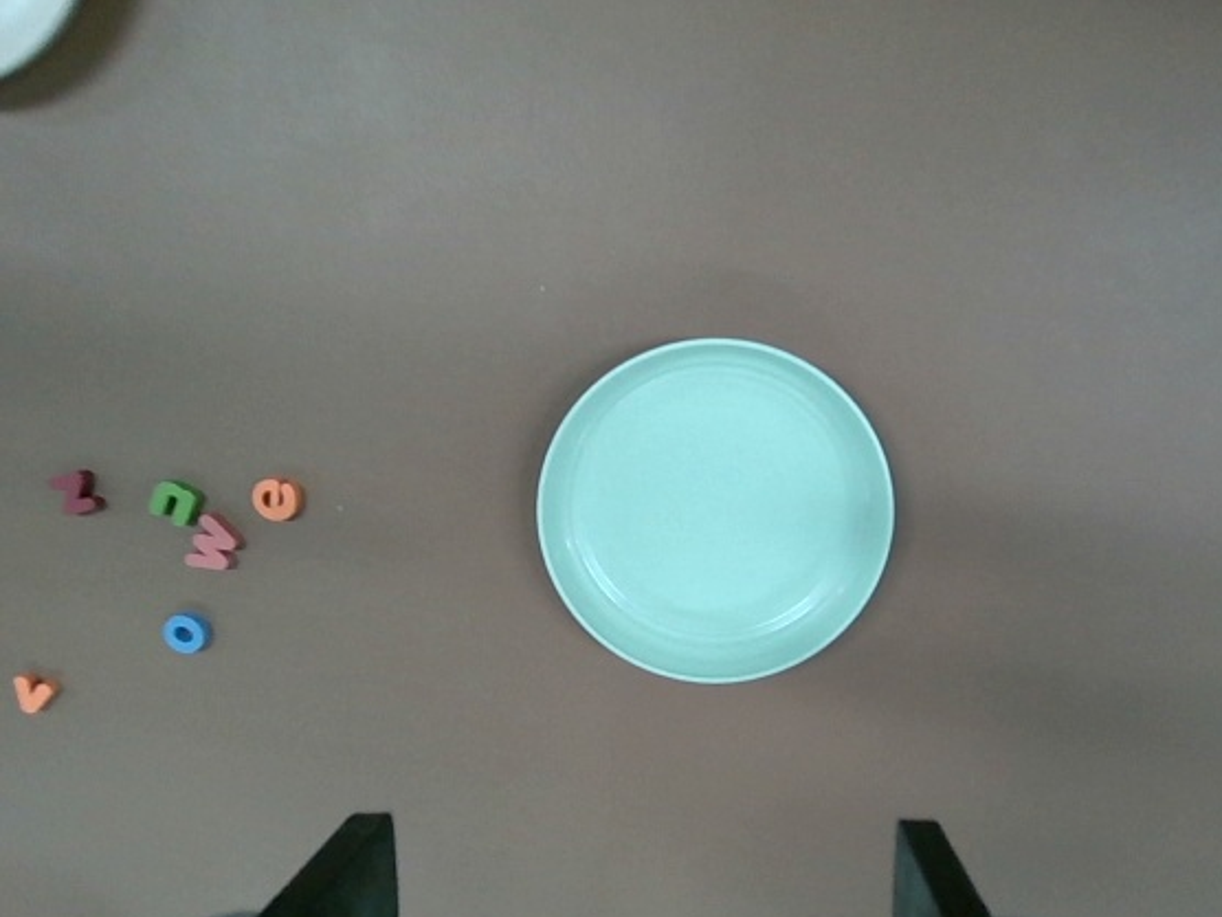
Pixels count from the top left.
(1) Estimate the plate at pixel [715, 491]'s real width, not how big it looks in the image. Give it in millimeters. Roughly is fine.
Solution: 203
